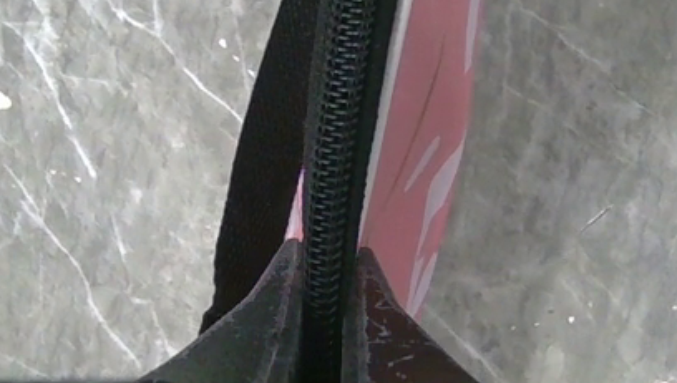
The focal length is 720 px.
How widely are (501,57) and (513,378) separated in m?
0.148

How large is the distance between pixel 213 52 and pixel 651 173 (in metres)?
0.211

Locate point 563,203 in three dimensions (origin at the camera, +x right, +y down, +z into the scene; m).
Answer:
(0.100, 0.005, 0.314)

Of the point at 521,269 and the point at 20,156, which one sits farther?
the point at 20,156

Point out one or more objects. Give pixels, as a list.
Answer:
- black strap [271, 103]

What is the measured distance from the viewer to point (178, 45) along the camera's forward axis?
0.358 metres

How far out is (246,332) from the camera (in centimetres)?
9.7

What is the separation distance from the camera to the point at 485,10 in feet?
1.022

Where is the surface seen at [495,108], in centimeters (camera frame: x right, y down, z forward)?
(7.0, -3.7, 31.7)

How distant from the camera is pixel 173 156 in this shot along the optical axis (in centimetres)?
36.8

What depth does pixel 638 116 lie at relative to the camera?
299 mm

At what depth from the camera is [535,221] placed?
31.9 cm

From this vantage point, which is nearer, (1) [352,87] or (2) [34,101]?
(1) [352,87]

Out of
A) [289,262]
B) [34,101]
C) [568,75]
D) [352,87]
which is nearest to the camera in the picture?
[352,87]

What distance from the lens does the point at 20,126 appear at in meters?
0.393

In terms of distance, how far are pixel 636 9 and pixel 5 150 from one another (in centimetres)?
32.9

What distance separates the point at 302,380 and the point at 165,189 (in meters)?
0.298

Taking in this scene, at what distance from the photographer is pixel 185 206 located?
1.215 feet
